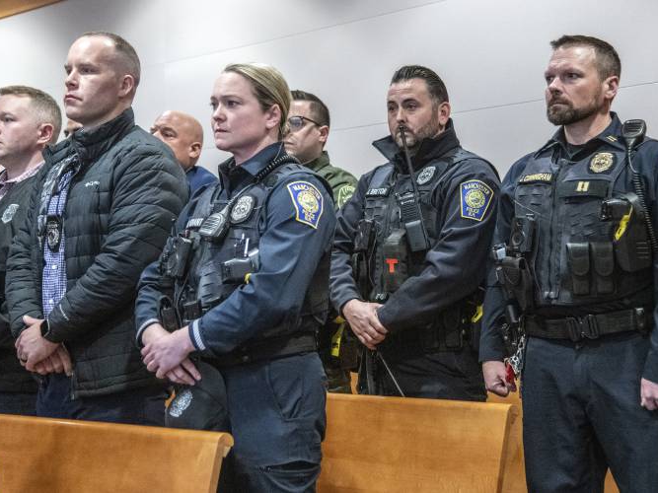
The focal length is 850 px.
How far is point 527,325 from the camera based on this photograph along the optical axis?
257cm

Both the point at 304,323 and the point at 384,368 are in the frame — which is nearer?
the point at 304,323

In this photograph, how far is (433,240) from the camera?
2979mm

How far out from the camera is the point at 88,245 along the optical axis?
2669 millimetres

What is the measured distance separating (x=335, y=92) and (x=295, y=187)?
9.73ft

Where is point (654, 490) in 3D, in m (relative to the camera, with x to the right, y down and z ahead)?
(0.86, 0.65, 2.26)

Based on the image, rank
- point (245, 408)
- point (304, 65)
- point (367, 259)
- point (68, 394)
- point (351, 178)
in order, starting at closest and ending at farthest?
1. point (245, 408)
2. point (68, 394)
3. point (367, 259)
4. point (351, 178)
5. point (304, 65)

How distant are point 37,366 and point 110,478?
0.71 m

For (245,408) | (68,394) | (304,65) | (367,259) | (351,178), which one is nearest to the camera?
(245,408)

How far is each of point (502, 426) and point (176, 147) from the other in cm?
293

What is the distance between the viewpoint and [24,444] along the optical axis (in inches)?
91.0

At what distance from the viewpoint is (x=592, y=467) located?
96.3 inches

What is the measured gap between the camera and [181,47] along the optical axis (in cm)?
594

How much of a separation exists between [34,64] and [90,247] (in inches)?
185

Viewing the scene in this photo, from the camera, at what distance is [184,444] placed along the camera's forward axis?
197 centimetres

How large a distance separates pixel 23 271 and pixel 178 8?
358cm

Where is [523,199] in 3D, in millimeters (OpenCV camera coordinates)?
(602, -145, 2636)

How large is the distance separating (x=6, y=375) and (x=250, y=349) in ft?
4.59

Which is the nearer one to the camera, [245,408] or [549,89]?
[245,408]

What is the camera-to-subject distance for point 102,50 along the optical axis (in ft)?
9.43

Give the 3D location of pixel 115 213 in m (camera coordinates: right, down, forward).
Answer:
(-0.66, -0.10, 2.64)

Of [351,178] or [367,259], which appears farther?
[351,178]

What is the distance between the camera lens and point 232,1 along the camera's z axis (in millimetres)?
5702
